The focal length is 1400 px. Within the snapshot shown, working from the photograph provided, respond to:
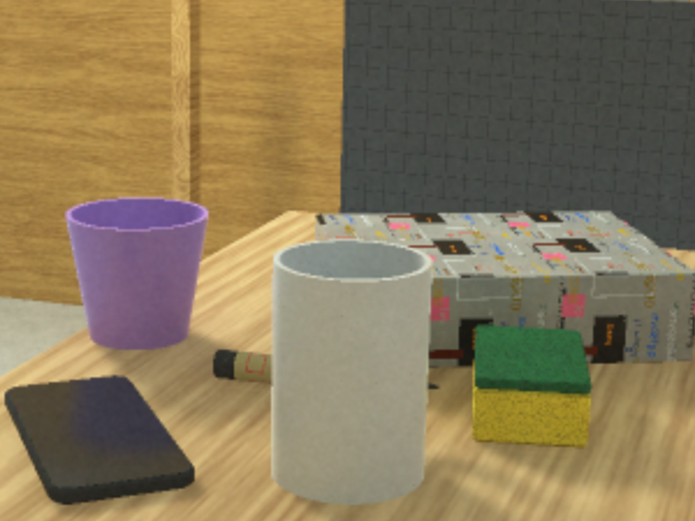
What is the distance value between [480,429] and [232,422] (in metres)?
0.13

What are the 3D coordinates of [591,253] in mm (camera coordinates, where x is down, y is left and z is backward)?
(-4, -157, -902)

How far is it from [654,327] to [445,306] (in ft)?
0.43

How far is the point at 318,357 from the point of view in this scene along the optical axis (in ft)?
2.12

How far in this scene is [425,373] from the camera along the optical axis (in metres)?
0.67

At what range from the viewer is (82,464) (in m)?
0.68

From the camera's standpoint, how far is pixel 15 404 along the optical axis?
0.76m

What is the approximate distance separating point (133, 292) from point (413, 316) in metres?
0.26

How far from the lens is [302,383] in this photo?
2.149ft

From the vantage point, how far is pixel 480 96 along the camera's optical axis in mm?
1348

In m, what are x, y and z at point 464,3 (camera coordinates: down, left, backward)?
(-0.246, -0.112, -1.331)

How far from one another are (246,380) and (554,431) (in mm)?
188

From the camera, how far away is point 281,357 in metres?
0.66

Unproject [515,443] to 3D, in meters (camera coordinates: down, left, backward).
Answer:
(0.096, -0.088, -0.739)

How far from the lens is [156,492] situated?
0.67 meters

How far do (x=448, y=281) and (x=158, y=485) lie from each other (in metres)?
0.25

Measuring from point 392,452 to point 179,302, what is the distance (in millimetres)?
253

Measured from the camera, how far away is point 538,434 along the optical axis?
0.73 meters
